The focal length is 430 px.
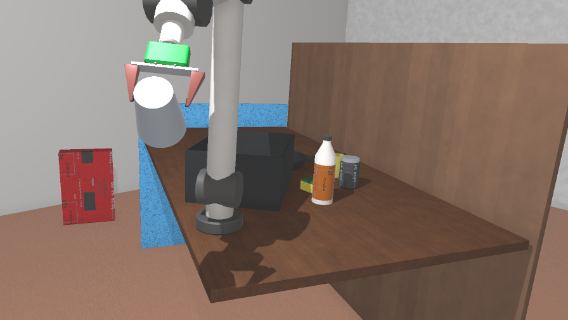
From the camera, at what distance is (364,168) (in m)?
1.892

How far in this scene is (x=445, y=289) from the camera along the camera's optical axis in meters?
1.560

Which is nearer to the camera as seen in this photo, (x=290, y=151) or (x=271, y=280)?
(x=271, y=280)

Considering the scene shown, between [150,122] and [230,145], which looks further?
[230,145]

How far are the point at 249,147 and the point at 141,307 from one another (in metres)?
1.025

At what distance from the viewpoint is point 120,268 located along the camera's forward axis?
2.431m

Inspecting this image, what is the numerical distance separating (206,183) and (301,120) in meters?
1.601

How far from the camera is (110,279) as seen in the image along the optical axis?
2.314m

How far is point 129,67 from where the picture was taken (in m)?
0.743

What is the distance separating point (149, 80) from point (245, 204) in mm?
703

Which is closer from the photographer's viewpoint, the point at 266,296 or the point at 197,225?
the point at 197,225

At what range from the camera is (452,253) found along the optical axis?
1109 millimetres

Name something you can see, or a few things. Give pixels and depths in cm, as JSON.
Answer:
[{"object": "jar", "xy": [348, 172], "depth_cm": 155.9}, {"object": "bottle", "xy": [324, 173], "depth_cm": 137.5}, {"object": "cup", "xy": [158, 113], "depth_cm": 67.4}]

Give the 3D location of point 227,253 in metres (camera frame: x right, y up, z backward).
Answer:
(-0.137, -0.224, -1.031)

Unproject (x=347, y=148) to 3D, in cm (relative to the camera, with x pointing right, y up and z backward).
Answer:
(31.9, 5.6, -216.3)

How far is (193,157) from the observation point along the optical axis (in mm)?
1312

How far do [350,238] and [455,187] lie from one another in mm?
553

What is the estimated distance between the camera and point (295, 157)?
1.921 meters
